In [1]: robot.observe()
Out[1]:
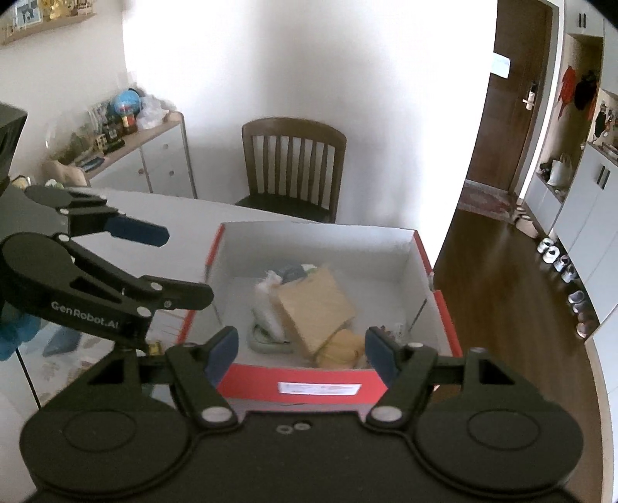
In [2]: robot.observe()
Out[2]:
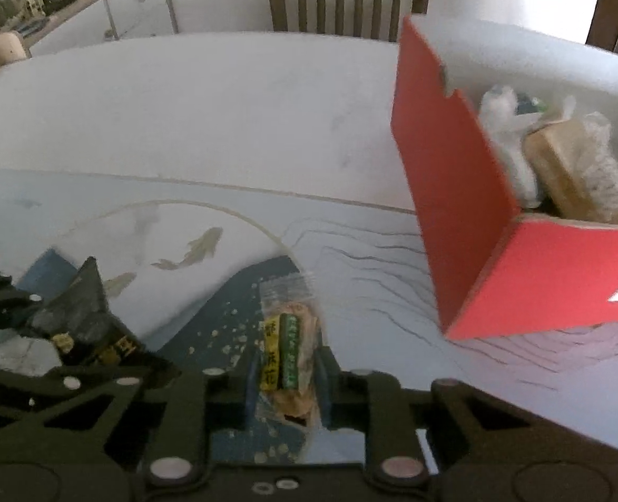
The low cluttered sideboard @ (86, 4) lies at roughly 0.682 m from the camera.
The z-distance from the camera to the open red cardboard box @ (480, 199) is 0.161 m.
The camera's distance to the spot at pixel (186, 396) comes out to 0.083 m.
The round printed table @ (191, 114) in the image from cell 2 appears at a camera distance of 0.358 m.
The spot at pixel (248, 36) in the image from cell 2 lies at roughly 0.468 m from the camera.
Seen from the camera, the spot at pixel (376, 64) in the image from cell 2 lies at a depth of 0.406 m.
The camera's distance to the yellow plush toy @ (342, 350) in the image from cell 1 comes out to 0.311 m.
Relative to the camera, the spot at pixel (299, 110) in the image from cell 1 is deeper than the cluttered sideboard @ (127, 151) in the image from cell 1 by 0.137 m.
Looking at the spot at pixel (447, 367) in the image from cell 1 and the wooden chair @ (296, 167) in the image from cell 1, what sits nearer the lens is the spot at pixel (447, 367) in the image from cell 1.
